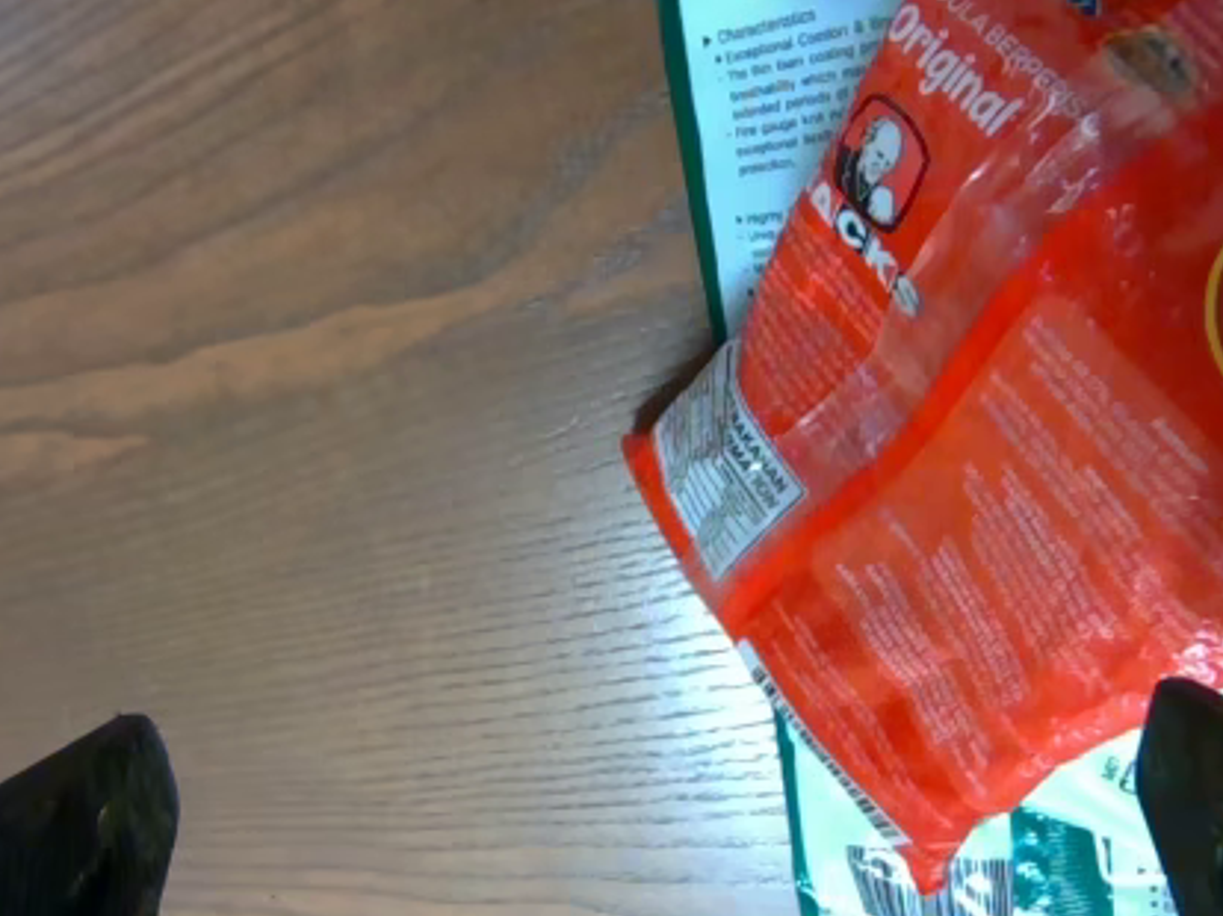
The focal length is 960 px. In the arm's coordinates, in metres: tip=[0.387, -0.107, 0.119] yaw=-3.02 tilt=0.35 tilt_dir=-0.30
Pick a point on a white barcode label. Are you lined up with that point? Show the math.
White barcode label: at (731, 480)
Where the gripper would land: (766, 527)
Offset right in the picture ≈ -0.007 m
Offset up in the picture ≈ 0.005 m
Picture right, in the arm's axes = (cos(yaw), sin(yaw)) = (cos(-3.02), sin(-3.02)) = (-0.993, -0.121)
Picture up, in the arm's axes = (-sin(yaw), cos(yaw)) = (0.121, -0.993)
Move = offset right * picture right + offset up * picture up = -0.007 * (-0.993, -0.121) + 0.005 * (0.121, -0.993) = (0.008, -0.004) m
Target = tip + move = (0.387, -0.107) + (0.008, -0.004) = (0.395, -0.111) m
Length of the move = sqrt(0.008^2 + (-0.004)^2) = 0.009 m
Lined up (within 0.02 m)? 0.009 < 0.02, so yes
